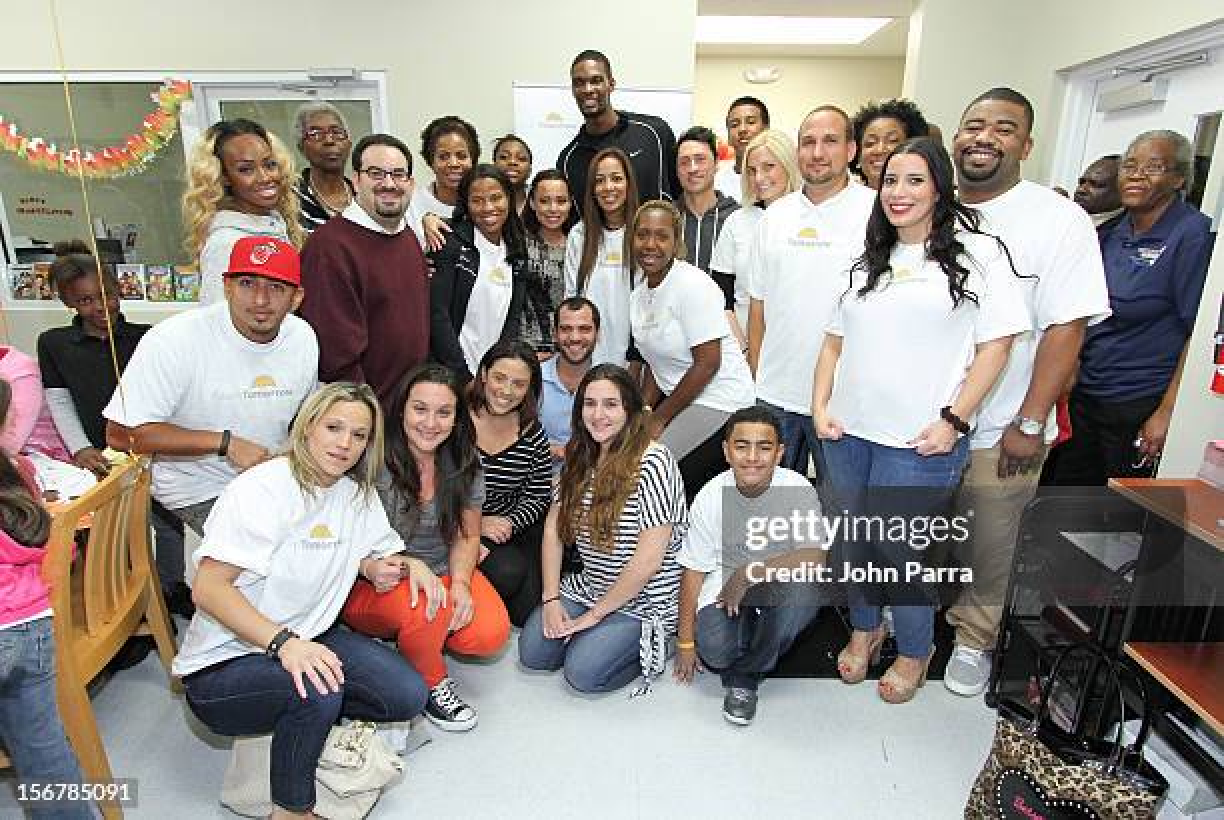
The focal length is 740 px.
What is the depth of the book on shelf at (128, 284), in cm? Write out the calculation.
Edge pixels: (129, 263), (129, 300)
Real size ≈ 23.0 cm
Size in the image = 300 − 263 = 37 px
Depth = focal length × real size ÷ size in the image = 740 × 23.0 ÷ 37 = 460.0 cm
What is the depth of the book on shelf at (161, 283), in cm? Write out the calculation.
Edge pixels: (159, 265), (159, 301)
Real size ≈ 22.8 cm
Size in the image = 301 − 265 = 36 px
Depth = focal length × real size ÷ size in the image = 740 × 22.8 ÷ 36 = 468.7 cm
